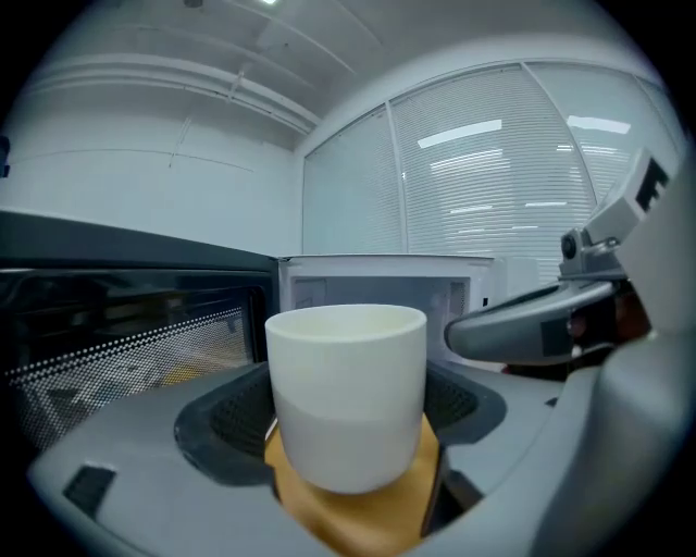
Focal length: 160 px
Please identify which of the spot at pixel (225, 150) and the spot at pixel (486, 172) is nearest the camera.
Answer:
Comparing the spot at pixel (225, 150) and the spot at pixel (486, 172), the smaller distance from the camera belongs to the spot at pixel (486, 172).
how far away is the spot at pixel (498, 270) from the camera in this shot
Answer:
The estimated depth of the spot at pixel (498, 270) from the camera is 20.3 cm.
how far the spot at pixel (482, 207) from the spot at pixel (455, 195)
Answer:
Going straight from the spot at pixel (482, 207) to the spot at pixel (455, 195) covers 16.4 cm.
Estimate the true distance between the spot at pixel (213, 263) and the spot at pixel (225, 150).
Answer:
The spot at pixel (213, 263) and the spot at pixel (225, 150) sit about 222.1 cm from each other.
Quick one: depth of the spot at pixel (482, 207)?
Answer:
From the lens, the spot at pixel (482, 207) is about 67.2 cm away.
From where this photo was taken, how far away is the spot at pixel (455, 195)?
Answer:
The spot at pixel (455, 195) appears at a camera distance of 75.9 cm.
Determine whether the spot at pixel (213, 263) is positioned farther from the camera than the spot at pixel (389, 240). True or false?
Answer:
false
